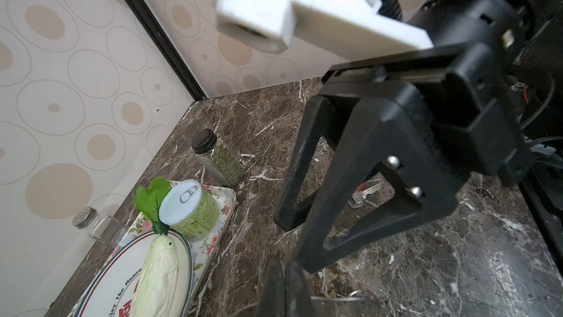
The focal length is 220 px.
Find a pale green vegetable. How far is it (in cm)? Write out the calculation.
Pixel: (159, 278)
Edges: (137, 287), (173, 297)
Apparent span = √((173 − 137)² + (297 − 287)²) = 37 px
Real span ≈ 4.8 cm
Distance = focal length × real span ÷ apparent span = 220 × 4.8 ÷ 37 = 28.5 cm
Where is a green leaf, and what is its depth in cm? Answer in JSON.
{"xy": [150, 196], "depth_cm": 34.8}
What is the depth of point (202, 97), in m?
0.781
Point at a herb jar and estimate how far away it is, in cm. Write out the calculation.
Pixel: (218, 156)
Edges: (194, 134), (240, 177)
Apparent span = √((240 − 194)² + (177 − 134)²) = 63 px
Real span ≈ 11.1 cm
Distance = focal length × real span ÷ apparent span = 220 × 11.1 ÷ 63 = 38.8 cm
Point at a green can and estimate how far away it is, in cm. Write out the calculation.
Pixel: (190, 210)
Edges: (168, 193), (214, 227)
Apparent span = √((214 − 168)² + (227 − 193)²) = 57 px
Real span ≈ 9.3 cm
Distance = focal length × real span ÷ apparent span = 220 × 9.3 ÷ 57 = 35.9 cm
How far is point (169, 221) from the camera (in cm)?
33.3
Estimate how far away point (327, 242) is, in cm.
11.3
